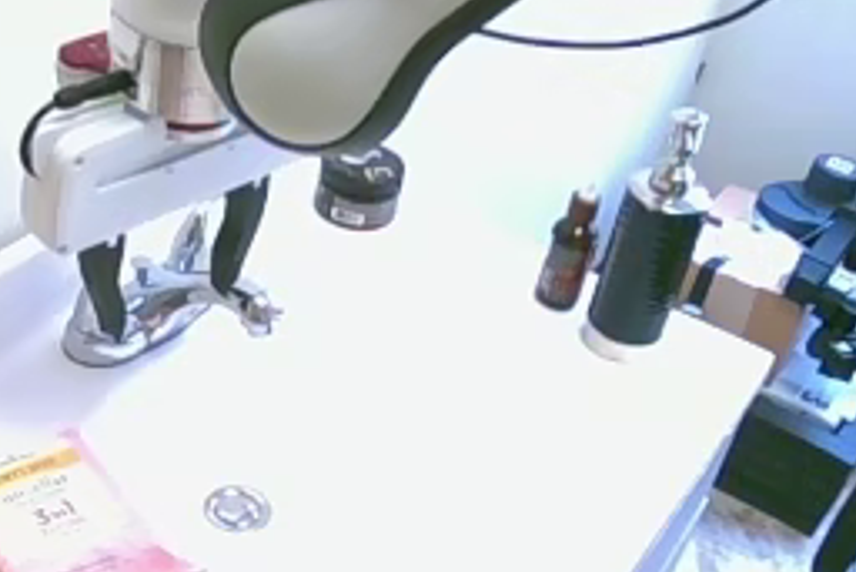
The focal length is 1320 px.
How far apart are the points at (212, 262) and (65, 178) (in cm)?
18.9
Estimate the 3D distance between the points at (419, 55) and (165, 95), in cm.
18.7
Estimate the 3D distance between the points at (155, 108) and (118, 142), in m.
0.027
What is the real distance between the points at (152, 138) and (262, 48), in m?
0.175
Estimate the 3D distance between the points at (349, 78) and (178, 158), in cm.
20.8
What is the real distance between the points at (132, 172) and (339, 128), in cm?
18.9
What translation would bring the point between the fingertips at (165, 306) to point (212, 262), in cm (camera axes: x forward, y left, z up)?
1.1, -3.0, 3.1
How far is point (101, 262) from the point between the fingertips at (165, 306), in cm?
9.3
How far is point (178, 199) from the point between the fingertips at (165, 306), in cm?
10.9
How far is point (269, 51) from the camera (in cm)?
57.1
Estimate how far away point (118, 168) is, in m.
0.735
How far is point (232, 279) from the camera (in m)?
0.885
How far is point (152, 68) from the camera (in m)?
0.694
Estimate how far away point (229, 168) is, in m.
0.793
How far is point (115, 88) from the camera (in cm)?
70.7
